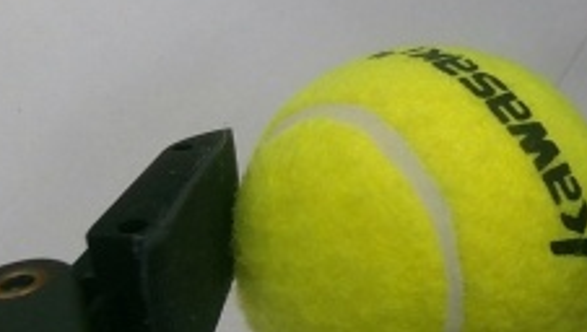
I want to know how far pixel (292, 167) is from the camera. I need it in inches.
The camera sees pixel (292, 167) at a depth of 2.9 in.

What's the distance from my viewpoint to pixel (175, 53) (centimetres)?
Pixel (175, 53) has a depth from the camera of 28.6 cm.

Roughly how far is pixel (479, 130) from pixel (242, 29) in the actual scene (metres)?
Pixel (479, 130) and pixel (242, 29) sit about 0.244 m from each other.

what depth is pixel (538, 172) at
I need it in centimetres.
Along the camera's viewing axis, pixel (538, 172) is 6.2 cm out.

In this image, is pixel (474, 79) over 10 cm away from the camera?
no

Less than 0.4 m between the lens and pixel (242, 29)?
yes

